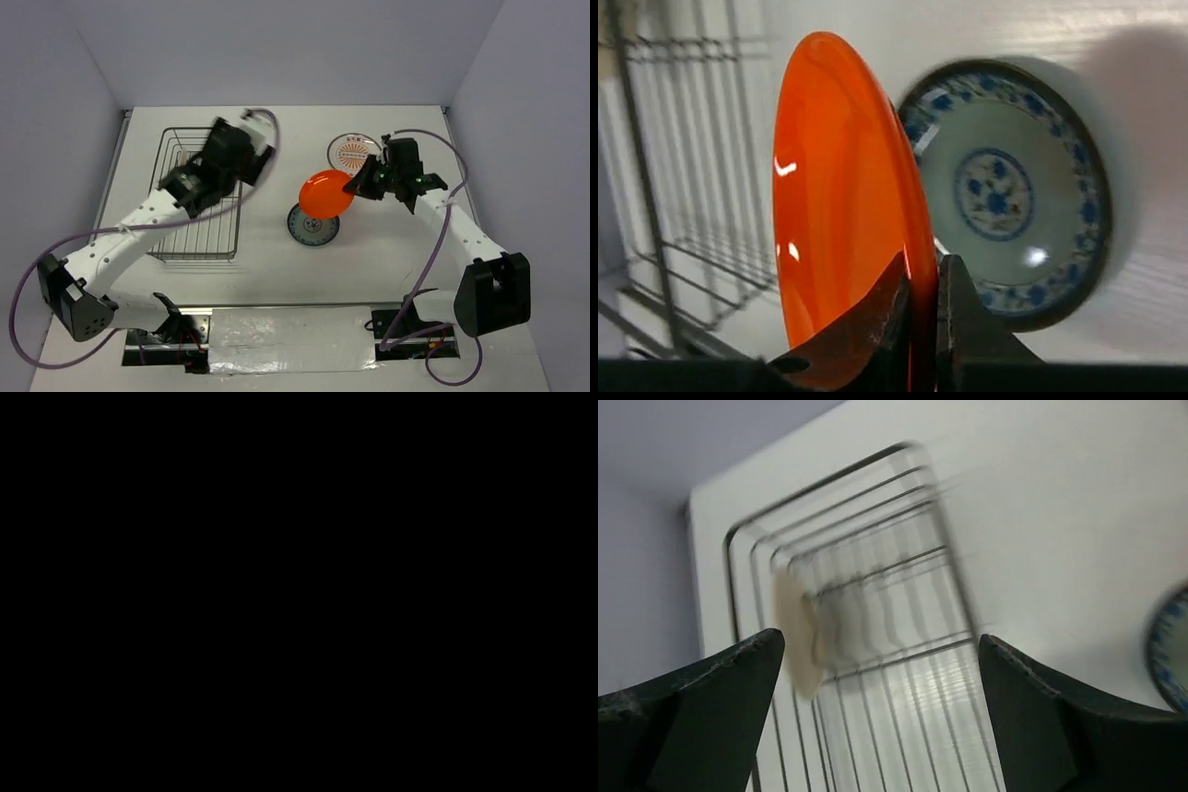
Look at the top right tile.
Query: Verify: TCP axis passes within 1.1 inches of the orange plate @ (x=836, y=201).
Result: no
